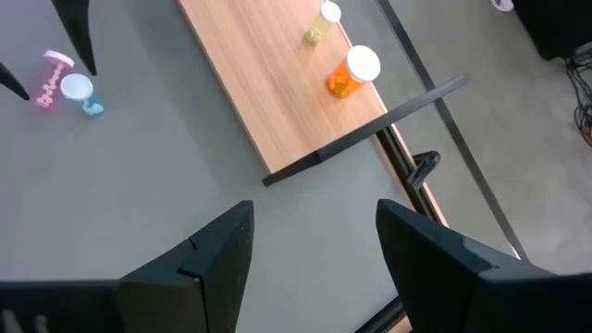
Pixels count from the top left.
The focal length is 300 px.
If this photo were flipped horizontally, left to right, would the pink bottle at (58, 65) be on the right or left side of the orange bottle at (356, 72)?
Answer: Right.
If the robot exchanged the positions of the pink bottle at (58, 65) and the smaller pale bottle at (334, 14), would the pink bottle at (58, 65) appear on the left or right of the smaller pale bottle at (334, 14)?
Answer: Right.
